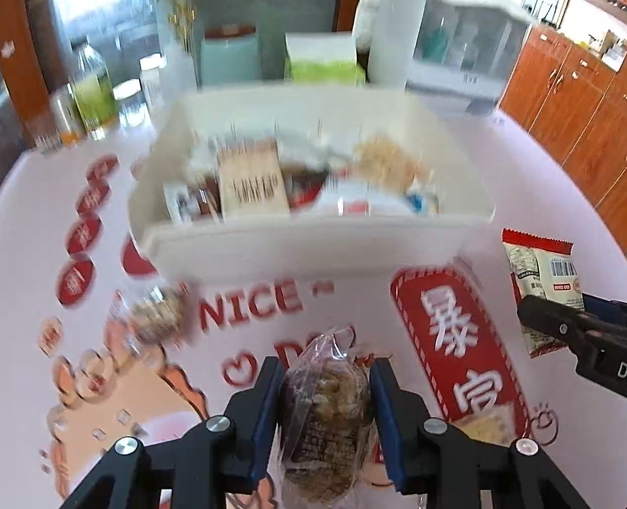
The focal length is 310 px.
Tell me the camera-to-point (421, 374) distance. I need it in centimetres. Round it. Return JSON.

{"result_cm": 24}

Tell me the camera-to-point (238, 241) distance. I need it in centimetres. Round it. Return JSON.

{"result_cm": 23}

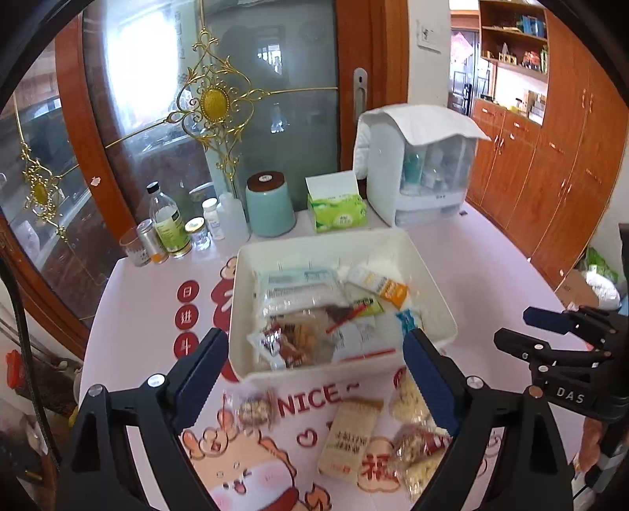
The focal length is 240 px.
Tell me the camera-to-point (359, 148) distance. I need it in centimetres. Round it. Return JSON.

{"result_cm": 52}

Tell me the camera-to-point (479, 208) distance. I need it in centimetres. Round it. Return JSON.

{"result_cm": 180}

